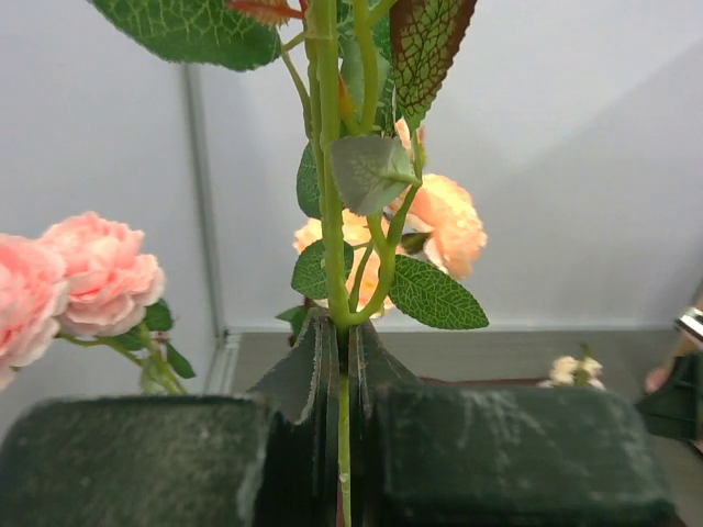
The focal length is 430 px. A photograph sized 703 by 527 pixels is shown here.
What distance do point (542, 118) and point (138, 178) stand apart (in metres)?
0.728

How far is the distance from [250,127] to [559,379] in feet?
2.435

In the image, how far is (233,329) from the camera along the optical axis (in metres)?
1.010

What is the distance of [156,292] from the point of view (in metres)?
0.288

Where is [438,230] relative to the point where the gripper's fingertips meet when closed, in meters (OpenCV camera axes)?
(0.060, -0.042, 0.135)

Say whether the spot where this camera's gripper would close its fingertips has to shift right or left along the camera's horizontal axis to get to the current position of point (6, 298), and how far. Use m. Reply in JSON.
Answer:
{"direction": "left", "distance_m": 0.157}

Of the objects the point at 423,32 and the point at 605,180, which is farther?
the point at 605,180

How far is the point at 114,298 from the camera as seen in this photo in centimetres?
26.3

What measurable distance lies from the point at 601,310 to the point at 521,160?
0.488m

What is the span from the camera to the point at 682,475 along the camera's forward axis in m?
0.725

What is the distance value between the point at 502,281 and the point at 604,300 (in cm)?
28.9

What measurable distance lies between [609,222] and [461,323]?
3.326ft

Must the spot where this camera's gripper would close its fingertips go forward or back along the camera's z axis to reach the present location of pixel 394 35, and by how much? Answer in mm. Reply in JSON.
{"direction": "back", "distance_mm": 64}

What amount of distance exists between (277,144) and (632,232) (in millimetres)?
819

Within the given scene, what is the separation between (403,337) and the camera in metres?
1.006

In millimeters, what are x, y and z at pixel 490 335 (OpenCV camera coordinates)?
(331, 167, 1034)

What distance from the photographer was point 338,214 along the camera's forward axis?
0.106 m

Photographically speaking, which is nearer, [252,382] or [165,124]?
[165,124]

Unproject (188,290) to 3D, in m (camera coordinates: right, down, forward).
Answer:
(-0.302, 0.045, 0.791)

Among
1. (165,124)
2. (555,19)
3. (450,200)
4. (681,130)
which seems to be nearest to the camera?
(450,200)

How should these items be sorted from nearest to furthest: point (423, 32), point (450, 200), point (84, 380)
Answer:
point (423, 32) → point (450, 200) → point (84, 380)

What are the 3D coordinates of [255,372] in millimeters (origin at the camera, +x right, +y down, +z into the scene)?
(-199, 219, 881)

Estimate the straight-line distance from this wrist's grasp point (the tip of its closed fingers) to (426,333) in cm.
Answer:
90.7

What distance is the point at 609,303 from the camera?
1.082 meters

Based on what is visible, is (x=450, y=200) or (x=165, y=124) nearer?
(x=450, y=200)

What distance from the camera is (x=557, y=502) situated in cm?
2.9

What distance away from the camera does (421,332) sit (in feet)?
3.366
